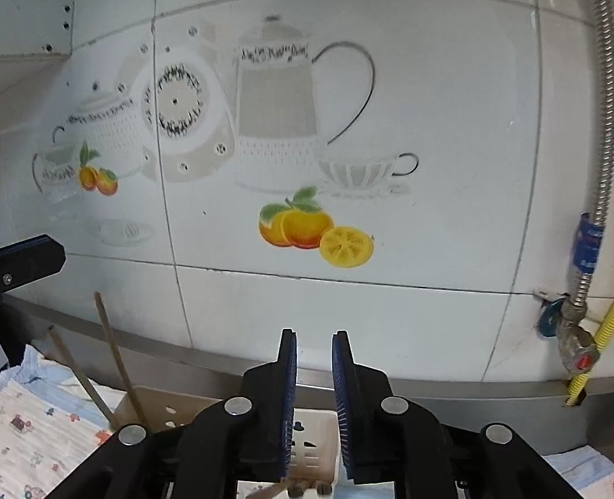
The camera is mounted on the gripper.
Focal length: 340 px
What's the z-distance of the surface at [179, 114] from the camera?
0.277 meters
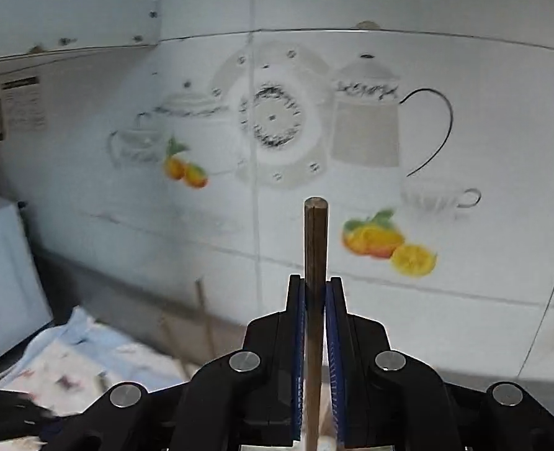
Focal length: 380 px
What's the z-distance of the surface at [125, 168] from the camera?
0.490 meters
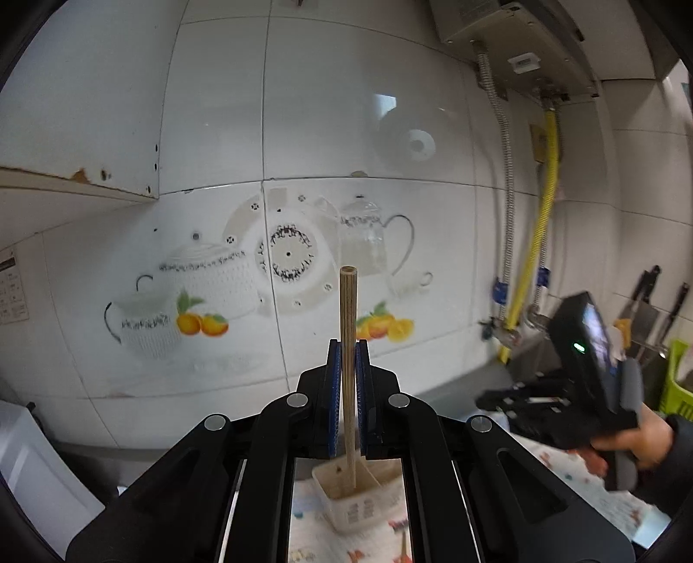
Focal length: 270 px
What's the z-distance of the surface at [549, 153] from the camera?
0.343 meters
